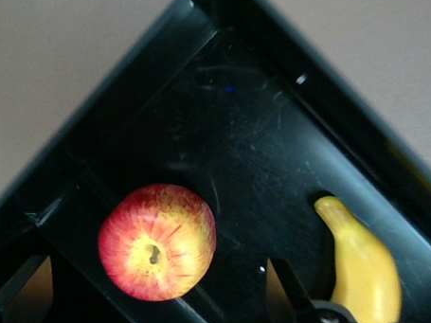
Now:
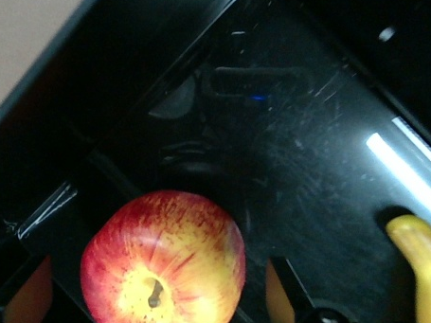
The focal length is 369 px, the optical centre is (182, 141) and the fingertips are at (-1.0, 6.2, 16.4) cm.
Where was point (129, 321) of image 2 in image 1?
[136, 275]
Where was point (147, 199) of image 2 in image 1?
[145, 190]
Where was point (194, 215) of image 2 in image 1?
[180, 200]
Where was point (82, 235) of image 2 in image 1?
[91, 221]
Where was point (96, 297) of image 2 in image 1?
[112, 260]
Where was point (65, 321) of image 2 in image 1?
[77, 289]
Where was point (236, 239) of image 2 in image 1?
[209, 216]
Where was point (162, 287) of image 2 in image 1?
[159, 250]
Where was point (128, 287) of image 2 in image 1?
[135, 251]
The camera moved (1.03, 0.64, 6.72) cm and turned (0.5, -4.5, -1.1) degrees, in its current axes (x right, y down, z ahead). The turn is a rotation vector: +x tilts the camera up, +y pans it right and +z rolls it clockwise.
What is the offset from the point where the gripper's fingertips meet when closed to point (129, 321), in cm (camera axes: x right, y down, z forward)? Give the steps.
In image 1: (136, 275)
Lens distortion: small
With the camera's turn undone = (136, 275) rotated by (-0.5, 4.5, 1.1) degrees = (163, 277)
Disparity in y = 277 − 321 = -44 px
Pixels from centre = 277 − 141 = 136 px
Depth = (focal length × move down − pixels from centre × move ahead) / disparity = (369 × 0.64 − 136 × 6.72) / (-44) = (236.16 − 913.92) / (-44) = -677.76 / (-44) = 15.4 cm
Right of the camera = (x − centre x) × depth / focal length = (129 − 182) × 15.4 / 369 = -2.2 cm
Down from the camera = (y − centre y) × depth / focal length = (321 − 141) × 15.4 / 369 = 7.5 cm
Offset = (right, down, depth) − fingertips = (-2.2, 7.5, 15.4) − (-1.0, 6.2, 16.4) = (-1.2, 1.3, -1.0) cm
Is that point where the fingertips would close? maybe
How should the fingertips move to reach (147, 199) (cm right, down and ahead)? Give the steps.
In image 1: (145, 190)
Lens distortion: small
With the camera's turn undone = (145, 190) rotated by (-0.5, 4.5, 1.1) degrees = (173, 193)
Disparity in x = 173 − 147 = 26 px
Pixels from centre = 173 − 182 = -9 px
Depth = (focal length × move right − pixels from centre × move ahead) / disparity = (369 × 1.03 − (-9) × 6.72) / 26 = (380.07 − (-60.48)) / 26 = 440.55 / 26 = 16.9 cm
Right of the camera = (x − centre x) × depth / focal length = (147 − 182) × 16.9 / 369 = -1.6 cm
Down from the camera = (y − centre y) × depth / focal length = (199 − 141) × 16.9 / 369 = 2.7 cm
Offset = (right, down, depth) − fingertips = (-1.6, 2.7, 16.9) − (-1.0, 6.2, 16.4) = (-0.6, -3.5, 0.5) cm
Is that point where the fingertips would close? no
